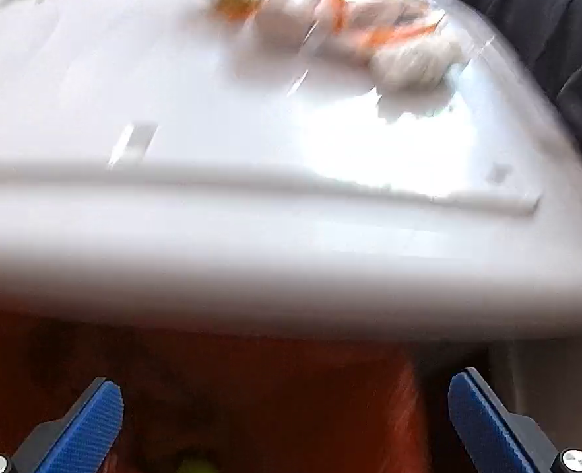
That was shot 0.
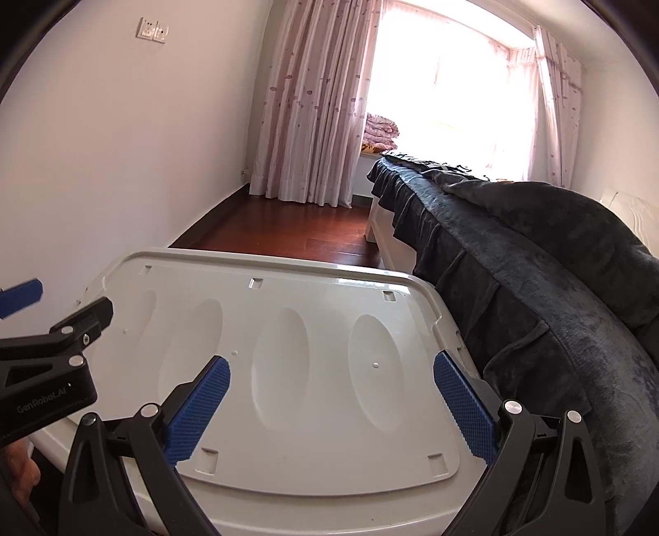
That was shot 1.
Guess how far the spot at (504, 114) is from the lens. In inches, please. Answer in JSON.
{"estimate_in": 69.4}
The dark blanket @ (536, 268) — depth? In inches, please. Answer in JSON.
{"estimate_in": 11.4}
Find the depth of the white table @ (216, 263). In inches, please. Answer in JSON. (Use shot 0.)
{"estimate_in": 6.6}
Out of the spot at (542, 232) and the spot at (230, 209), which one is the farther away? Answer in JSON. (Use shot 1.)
{"estimate": "spot at (230, 209)"}
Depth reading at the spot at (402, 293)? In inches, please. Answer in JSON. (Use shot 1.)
{"estimate_in": 17.5}
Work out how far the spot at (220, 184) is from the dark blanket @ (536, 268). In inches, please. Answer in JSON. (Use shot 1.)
{"estimate_in": 63.5}
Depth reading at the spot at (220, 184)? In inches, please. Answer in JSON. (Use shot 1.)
{"estimate_in": 54.8}
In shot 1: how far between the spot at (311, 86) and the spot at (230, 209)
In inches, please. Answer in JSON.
{"estimate_in": 41.8}
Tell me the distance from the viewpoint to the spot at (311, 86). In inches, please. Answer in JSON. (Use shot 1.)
{"estimate_in": 54.3}
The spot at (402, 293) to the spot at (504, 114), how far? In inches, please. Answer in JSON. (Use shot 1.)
{"estimate_in": 112.5}
